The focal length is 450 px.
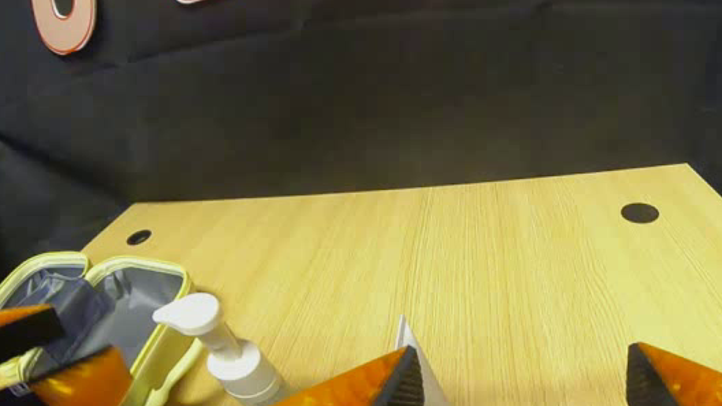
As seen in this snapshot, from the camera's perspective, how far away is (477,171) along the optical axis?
2.179ft

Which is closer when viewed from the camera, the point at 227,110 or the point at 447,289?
the point at 447,289

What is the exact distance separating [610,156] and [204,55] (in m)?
0.666

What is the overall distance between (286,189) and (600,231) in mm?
510

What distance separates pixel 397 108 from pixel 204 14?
340mm

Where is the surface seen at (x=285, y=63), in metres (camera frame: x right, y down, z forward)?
(-0.120, -0.219, 0.600)

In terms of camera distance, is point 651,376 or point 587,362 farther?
point 587,362

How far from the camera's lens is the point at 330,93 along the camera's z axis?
0.620 m

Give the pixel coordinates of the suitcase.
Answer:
(93, 316)

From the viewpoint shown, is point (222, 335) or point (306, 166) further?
point (306, 166)

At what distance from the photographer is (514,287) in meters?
0.460

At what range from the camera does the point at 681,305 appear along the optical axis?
355mm

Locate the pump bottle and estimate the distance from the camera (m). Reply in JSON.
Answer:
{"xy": [230, 354], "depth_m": 0.258}

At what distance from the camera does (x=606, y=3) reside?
45.3 centimetres

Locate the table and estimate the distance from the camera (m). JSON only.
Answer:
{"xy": [523, 261], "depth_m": 0.494}

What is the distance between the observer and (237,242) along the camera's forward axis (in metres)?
0.679

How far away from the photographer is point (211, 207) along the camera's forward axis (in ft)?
2.654

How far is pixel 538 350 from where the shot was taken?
1.218ft

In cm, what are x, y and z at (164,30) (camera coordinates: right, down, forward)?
(-33.5, -28.2, 59.5)

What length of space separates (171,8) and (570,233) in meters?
0.690
